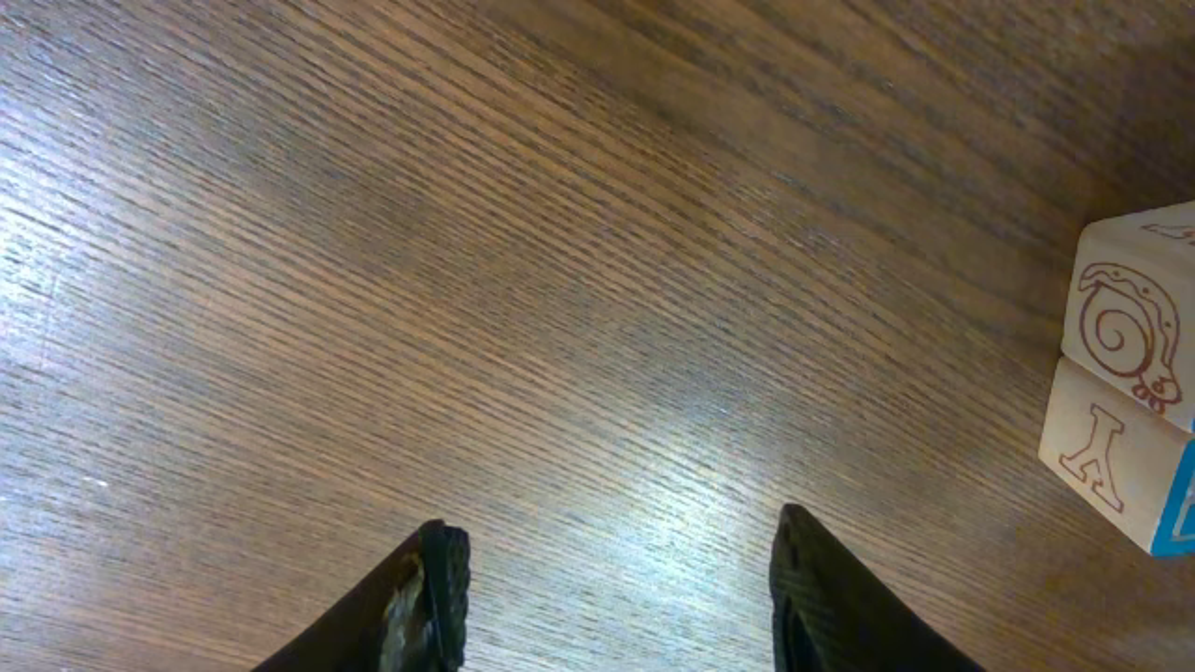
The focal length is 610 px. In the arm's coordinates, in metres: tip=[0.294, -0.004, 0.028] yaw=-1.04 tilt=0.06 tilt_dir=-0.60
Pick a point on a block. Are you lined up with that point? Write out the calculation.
Block: pixel (1113, 448)
Spot straight below the gripper: (583, 414)
Error right in the picture ≈ 0.105 m
Error up in the picture ≈ 0.001 m
Picture right, in the arm's axes = (cos(yaw), sin(yaw)) = (cos(-1.04), sin(-1.04)) = (0.506, -0.862)
Picture up, in the arm's axes = (-sin(yaw), cos(yaw)) = (0.862, 0.506)
Move = error right × picture right + error up × picture up = 0.105 × (0.506, -0.862) + 0.001 × (0.862, 0.506) = (0.054, -0.090) m
Goal = tip + move = (0.294, -0.004) + (0.054, -0.090) = (0.348, -0.094) m
Length of the move = √(0.054² + (-0.090)²) = 0.105 m
Lined up (within 0.02 m)? 0.105 ≥ 0.02, so no
